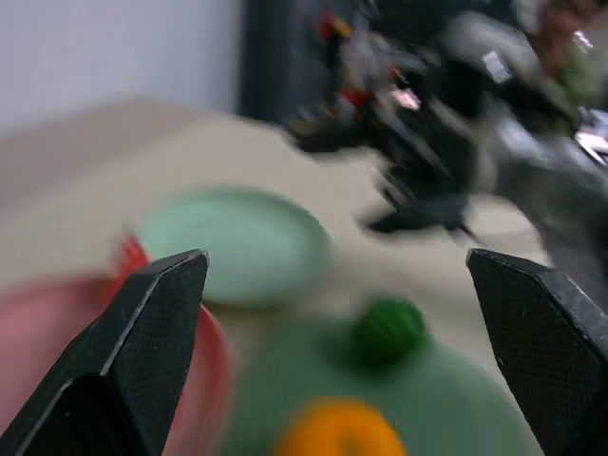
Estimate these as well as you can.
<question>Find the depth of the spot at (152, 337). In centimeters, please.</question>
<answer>I'd estimate 6.9 centimeters.</answer>
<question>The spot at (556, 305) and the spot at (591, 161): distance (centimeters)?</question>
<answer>25.7 centimeters</answer>
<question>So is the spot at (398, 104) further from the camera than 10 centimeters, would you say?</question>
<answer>yes</answer>
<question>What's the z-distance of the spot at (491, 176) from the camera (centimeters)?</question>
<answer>I'd estimate 24.5 centimeters.</answer>
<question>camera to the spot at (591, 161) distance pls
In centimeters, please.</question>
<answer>Somewhere near 26.0 centimeters.</answer>
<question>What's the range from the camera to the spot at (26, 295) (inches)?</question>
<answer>Approximately 11.4 inches.</answer>
